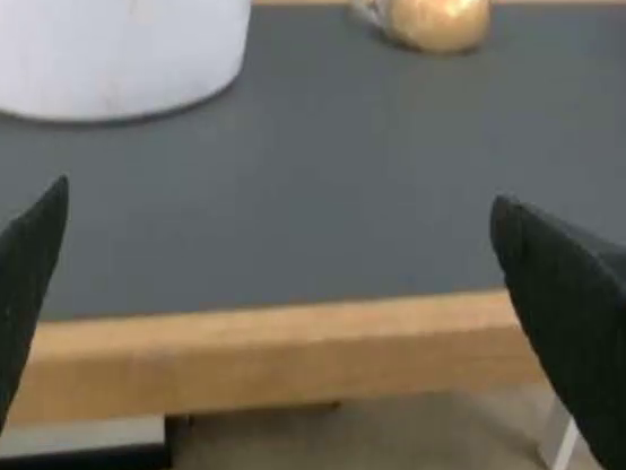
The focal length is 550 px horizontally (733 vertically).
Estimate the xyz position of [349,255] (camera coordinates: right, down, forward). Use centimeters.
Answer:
(1.4, 0.6, 22.4)

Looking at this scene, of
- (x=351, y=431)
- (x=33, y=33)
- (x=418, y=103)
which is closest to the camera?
(x=33, y=33)

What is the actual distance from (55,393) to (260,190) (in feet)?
0.372

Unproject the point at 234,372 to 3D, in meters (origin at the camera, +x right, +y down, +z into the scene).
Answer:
(-0.028, 0.036, 0.190)

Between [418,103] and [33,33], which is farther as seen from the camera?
[418,103]

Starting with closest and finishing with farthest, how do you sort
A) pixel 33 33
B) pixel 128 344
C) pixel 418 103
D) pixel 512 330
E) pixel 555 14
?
pixel 128 344 → pixel 512 330 → pixel 33 33 → pixel 418 103 → pixel 555 14

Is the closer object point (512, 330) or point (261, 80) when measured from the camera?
point (512, 330)

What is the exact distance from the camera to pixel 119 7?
264 millimetres

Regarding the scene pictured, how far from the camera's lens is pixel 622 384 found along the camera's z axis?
0.096 meters

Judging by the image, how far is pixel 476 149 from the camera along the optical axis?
1.006ft

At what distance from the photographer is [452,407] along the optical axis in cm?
136.9

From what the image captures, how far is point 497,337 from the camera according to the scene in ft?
0.695

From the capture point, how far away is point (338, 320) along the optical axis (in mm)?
200

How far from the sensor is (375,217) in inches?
9.74

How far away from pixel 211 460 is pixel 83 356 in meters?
1.061

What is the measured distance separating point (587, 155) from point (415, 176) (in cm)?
9.9

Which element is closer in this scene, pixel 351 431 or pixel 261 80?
pixel 261 80

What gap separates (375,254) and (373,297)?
0.023 meters

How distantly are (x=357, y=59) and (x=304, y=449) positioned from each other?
933mm

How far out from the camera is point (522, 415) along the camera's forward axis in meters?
1.377

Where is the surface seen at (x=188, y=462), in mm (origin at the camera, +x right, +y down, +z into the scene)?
(-270, 367, 1163)

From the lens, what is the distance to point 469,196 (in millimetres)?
268

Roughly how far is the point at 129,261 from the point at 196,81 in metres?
0.129
